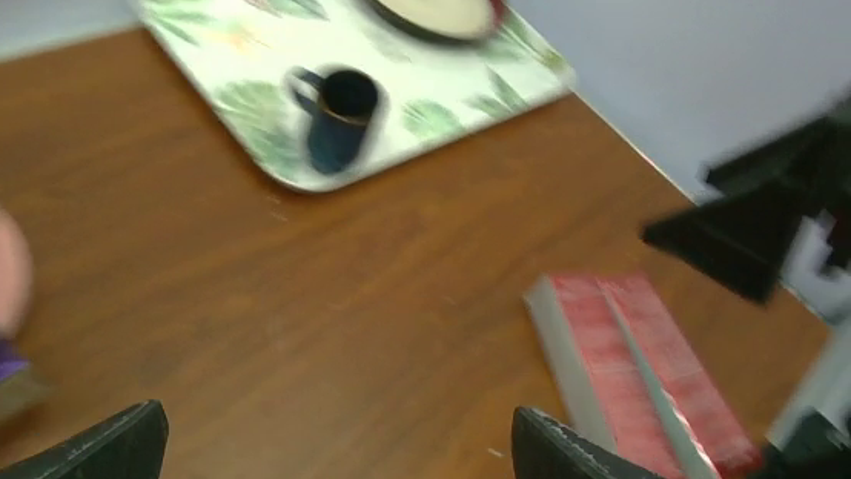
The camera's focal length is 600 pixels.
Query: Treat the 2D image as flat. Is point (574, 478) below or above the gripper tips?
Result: below
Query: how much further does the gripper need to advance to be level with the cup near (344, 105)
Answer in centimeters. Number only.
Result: 42.3
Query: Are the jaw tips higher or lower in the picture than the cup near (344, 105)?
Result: lower
